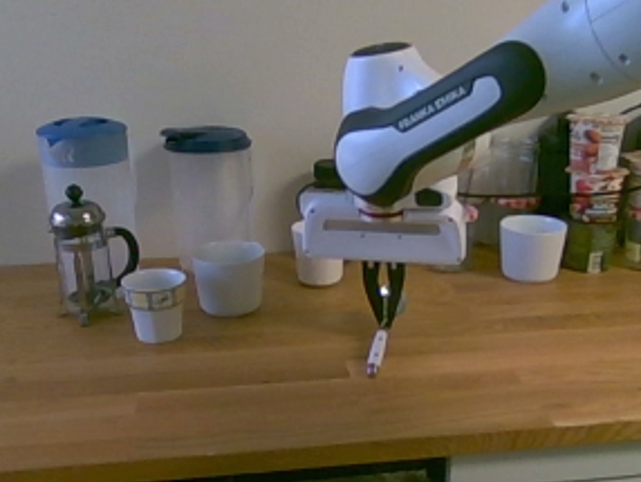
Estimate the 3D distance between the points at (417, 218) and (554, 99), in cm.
30.2
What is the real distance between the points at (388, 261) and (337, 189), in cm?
10.7
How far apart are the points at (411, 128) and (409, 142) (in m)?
0.01
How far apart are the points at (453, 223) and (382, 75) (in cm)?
19.0
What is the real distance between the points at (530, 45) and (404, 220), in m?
0.34
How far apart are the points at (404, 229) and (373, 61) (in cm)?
20.5
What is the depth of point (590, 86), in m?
0.75
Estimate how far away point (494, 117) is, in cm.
77.6
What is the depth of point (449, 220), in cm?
103.7
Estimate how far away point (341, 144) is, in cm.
88.9
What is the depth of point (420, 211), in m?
1.04
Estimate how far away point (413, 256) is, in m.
1.08
